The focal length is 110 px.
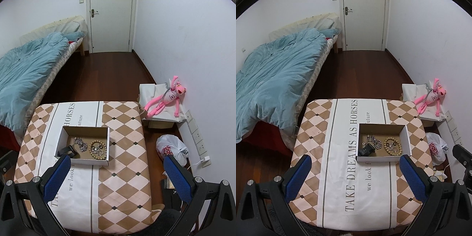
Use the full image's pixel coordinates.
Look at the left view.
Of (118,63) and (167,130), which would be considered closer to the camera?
(167,130)

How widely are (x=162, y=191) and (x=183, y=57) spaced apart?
3.442ft

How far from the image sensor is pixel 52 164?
1.157ft

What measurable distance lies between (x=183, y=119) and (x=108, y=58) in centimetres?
179.4

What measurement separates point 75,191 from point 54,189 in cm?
32.1

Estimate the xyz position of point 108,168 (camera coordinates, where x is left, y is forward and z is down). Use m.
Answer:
(0.035, 0.365, 0.176)

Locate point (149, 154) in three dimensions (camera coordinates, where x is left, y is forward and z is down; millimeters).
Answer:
(-257, 842, 295)

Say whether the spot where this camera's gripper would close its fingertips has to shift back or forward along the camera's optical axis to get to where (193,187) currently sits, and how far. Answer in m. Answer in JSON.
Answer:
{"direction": "back", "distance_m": 0.073}

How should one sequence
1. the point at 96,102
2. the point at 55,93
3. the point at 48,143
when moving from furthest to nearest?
1. the point at 55,93
2. the point at 96,102
3. the point at 48,143

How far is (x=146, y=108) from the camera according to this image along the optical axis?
2.852 ft

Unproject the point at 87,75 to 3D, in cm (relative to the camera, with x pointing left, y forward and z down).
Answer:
(45.3, 154.7, -64.2)

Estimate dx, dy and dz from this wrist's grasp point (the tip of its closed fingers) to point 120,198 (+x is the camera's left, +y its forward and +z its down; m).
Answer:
(-0.009, 0.171, 0.220)

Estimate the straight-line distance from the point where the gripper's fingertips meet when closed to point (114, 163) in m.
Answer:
0.276

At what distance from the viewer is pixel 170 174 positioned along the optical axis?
0.287 feet

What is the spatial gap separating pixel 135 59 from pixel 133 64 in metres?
0.279

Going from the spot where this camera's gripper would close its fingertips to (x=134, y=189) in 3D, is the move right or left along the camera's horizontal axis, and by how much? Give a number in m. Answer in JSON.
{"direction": "right", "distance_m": 0.058}

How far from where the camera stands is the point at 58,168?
7.9 cm

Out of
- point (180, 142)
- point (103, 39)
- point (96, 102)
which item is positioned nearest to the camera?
point (96, 102)

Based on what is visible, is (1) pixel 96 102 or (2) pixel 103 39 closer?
(1) pixel 96 102

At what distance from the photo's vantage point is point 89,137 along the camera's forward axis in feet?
1.424

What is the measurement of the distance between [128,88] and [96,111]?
0.947 m

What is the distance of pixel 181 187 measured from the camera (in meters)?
0.065

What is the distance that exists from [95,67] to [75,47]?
0.494 meters

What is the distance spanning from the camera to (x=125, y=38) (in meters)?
1.945

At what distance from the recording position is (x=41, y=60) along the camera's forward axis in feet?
2.285

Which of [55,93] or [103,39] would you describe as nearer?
[55,93]

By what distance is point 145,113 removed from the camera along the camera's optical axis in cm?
67.2
